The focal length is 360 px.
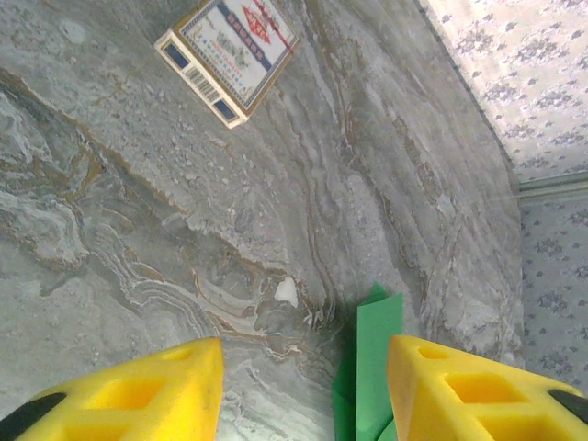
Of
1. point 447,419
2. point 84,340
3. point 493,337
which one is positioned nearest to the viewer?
point 447,419

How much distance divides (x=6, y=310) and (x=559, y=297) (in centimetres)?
84.5

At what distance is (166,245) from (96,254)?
1.31 inches

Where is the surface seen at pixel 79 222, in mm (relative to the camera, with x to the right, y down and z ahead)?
(-95, 1, 155)

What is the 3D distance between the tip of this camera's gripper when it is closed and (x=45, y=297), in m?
0.114

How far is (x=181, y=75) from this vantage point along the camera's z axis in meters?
0.199

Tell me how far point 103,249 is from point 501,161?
69.6cm

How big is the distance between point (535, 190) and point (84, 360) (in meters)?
0.886

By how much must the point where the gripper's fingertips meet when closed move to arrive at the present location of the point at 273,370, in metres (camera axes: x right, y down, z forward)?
(-0.017, 0.057, 0.128)

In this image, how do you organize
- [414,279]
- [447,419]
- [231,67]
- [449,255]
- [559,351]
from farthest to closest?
[559,351]
[449,255]
[414,279]
[231,67]
[447,419]

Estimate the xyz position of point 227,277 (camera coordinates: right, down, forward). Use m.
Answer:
(-0.041, 0.032, 0.206)

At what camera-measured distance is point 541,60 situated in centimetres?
52.4

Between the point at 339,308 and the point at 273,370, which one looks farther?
the point at 339,308

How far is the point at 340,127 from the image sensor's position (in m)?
0.305

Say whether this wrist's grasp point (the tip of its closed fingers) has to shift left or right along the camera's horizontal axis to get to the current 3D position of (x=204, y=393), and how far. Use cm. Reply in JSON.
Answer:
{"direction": "left", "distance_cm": 2.2}

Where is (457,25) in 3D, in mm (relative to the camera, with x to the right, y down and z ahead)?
(222, -273, 497)

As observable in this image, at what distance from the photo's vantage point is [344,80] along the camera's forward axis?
32.0 cm

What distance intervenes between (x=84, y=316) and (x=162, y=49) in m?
0.139

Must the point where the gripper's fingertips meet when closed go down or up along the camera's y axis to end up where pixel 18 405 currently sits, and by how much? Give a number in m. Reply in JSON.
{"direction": "down", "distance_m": 0.034}

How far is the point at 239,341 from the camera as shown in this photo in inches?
8.10

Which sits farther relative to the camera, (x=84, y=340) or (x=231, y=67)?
(x=231, y=67)

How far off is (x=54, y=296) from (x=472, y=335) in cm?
46.5

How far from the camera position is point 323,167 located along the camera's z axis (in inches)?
11.10

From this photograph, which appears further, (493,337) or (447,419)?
(493,337)

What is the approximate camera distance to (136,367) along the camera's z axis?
7.3cm

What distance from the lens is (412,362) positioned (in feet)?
0.244

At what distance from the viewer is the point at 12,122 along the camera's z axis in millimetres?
142
